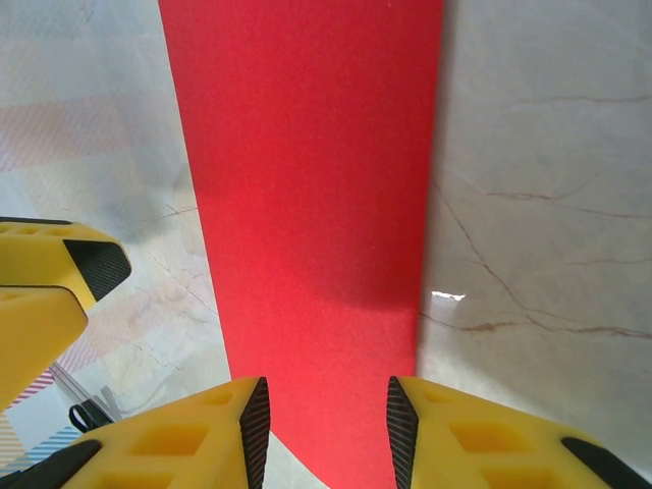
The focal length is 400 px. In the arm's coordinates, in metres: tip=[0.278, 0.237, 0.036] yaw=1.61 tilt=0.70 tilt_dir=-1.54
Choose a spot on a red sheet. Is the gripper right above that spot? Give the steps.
Red sheet: at (307, 97)
Spot straight below the gripper: (387, 341)
Error right in the image: about -0.026 m
Error up in the image: about 0.062 m
Image right, in the arm's axes = (cos(yaw), sin(yaw)) = (cos(1.61), sin(1.61)) = (-0.039, 0.999)
Image up, in the arm's axes = (-sin(yaw), cos(yaw)) = (-0.999, -0.039)
Move = error right * image right + error up * image up = -0.026 * (-0.039, 0.999) + 0.062 * (-0.999, -0.039) = (-0.061, -0.028) m
New position = tip + move = (0.278, 0.237) + (-0.061, -0.028) = (0.217, 0.209) m
Distance to move = sqrt((-0.061)^2 + (-0.028)^2) = 0.067 m
Lined up (within 0.02 m)? 0.067 >= 0.02, so no
